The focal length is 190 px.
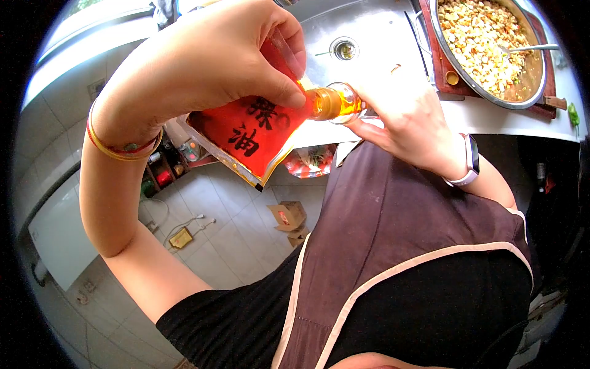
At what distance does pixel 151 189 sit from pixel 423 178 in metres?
1.32

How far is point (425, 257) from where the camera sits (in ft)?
0.47

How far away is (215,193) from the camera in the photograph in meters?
1.42

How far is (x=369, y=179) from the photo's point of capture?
272 mm

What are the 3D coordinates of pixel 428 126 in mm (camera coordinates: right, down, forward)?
(109, -49, 132)

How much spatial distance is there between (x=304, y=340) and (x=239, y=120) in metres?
0.21

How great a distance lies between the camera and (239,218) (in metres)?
1.58

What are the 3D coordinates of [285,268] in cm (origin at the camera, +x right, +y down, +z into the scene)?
(-2.2, 11.9, 24.7)

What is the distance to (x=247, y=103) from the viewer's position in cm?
11.3

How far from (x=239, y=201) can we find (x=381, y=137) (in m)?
1.59

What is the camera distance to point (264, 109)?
0.413ft

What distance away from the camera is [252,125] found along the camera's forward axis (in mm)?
121

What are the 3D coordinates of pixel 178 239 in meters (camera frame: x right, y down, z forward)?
(-0.884, 0.405, 1.114)

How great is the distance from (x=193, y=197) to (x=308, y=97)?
1.39m

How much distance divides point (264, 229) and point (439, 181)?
1.74 m

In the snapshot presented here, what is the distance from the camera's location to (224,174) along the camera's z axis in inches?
57.28

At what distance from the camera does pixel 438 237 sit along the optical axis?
0.15 meters
